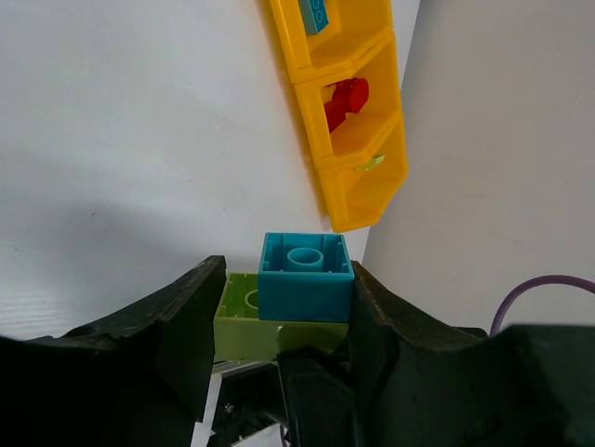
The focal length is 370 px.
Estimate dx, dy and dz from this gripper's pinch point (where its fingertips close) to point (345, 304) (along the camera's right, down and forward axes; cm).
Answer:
(2.2, 0.9, -2.6)

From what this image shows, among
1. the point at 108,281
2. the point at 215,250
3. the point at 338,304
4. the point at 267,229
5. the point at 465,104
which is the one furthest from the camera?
the point at 465,104

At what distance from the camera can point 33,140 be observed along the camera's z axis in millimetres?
261

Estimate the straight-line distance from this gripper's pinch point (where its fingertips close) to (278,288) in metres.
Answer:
0.029

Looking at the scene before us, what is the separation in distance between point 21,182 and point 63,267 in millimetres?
74

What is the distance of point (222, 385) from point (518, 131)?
2.119ft

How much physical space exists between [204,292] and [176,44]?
0.983 feet

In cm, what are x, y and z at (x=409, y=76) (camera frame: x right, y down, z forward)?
(24.3, -32.5, 78.9)

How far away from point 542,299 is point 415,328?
0.653 m

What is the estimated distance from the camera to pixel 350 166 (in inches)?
19.88

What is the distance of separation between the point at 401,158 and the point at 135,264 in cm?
45.7

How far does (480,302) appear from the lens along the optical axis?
0.653 meters

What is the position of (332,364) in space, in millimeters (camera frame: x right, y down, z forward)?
(12, 47, 125)

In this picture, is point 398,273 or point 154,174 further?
point 398,273

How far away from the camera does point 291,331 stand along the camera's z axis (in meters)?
0.125

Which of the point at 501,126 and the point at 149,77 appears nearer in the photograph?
the point at 149,77

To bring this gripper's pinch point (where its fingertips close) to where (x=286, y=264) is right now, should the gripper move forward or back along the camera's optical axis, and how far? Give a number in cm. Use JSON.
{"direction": "back", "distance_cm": 2.0}

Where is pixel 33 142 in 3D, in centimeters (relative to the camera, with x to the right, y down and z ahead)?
(-19.1, -6.1, 26.1)

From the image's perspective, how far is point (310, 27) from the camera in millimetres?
449

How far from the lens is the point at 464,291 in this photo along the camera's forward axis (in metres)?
0.670

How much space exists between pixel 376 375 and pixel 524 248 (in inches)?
25.84

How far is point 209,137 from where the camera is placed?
0.385 meters

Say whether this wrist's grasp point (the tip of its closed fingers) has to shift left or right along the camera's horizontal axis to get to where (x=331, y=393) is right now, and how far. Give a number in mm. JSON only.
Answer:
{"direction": "right", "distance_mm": 18}

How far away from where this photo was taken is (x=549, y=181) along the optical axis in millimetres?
614

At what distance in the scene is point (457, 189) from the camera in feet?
2.296

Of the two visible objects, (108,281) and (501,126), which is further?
(501,126)

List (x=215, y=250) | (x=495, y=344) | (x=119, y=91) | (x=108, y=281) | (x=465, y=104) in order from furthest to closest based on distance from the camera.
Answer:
(x=465, y=104) > (x=215, y=250) > (x=108, y=281) > (x=119, y=91) > (x=495, y=344)
